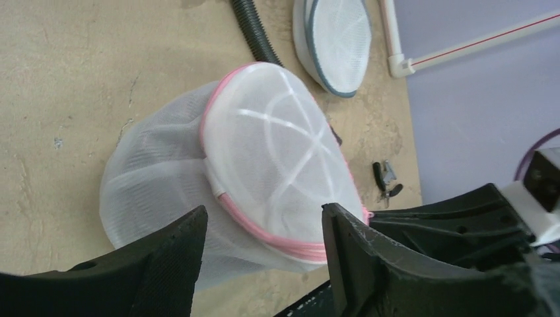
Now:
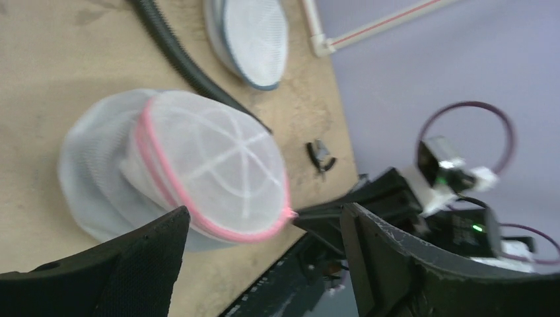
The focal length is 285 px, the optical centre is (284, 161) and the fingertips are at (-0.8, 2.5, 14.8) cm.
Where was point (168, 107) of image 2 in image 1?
[247, 82]
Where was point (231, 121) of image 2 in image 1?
[304, 111]
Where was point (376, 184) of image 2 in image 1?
[467, 197]
